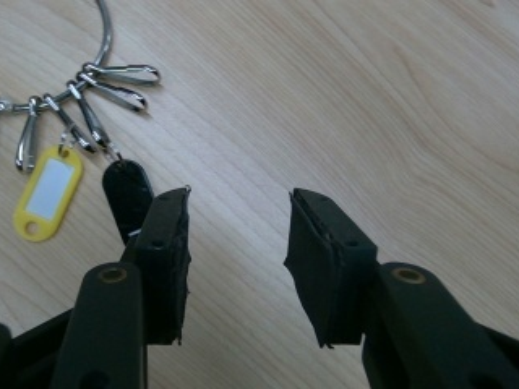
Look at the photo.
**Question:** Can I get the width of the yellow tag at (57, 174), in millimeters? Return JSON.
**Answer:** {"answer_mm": 21}

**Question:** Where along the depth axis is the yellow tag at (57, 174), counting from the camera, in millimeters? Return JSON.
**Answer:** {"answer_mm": 168}

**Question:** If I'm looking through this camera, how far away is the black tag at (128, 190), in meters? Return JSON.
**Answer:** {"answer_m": 0.17}

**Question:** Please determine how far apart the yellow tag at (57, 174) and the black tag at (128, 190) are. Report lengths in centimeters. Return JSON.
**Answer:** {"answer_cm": 4}

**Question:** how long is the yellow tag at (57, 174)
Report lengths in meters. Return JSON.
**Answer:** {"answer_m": 0.05}

